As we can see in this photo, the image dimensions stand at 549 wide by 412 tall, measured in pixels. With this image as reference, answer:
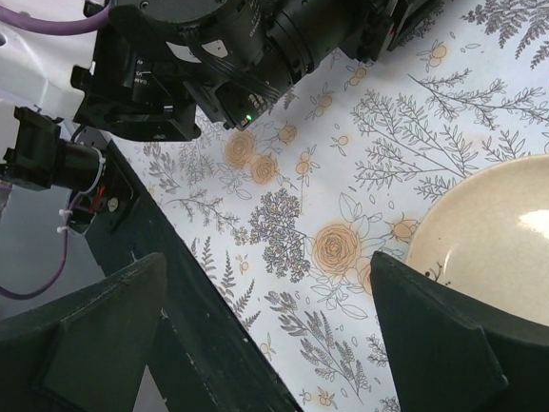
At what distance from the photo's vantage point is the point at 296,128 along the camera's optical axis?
1.107 ft

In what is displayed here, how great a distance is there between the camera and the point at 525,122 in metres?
0.233

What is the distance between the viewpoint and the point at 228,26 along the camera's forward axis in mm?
173

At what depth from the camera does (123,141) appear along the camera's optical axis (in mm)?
505

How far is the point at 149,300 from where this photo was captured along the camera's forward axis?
127 mm

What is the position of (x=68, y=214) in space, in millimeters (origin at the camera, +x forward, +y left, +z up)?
(542, 303, -13)

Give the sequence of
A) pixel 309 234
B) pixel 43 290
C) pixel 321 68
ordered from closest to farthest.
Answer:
1. pixel 309 234
2. pixel 321 68
3. pixel 43 290

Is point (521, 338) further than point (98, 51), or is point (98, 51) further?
point (98, 51)

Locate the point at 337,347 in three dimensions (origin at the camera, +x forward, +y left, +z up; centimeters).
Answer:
(27.3, -4.6, -10.4)

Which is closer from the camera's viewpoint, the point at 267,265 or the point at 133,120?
the point at 133,120

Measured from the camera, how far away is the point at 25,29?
0.199 metres

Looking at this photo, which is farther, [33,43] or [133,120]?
[133,120]

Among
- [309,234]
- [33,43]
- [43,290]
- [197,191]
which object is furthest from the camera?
[43,290]

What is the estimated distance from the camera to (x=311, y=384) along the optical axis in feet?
0.912

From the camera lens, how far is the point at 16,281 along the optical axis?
619mm

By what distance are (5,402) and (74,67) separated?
20.5cm

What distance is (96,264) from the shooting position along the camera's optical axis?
0.483 meters

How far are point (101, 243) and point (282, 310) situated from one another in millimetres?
299

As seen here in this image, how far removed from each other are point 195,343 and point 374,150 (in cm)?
24.1

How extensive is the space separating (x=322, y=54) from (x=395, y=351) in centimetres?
19.6

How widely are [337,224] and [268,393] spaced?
0.148 m

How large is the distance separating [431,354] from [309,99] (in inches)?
10.90

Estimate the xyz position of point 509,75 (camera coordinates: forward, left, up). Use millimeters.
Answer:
(244, -154, 85)
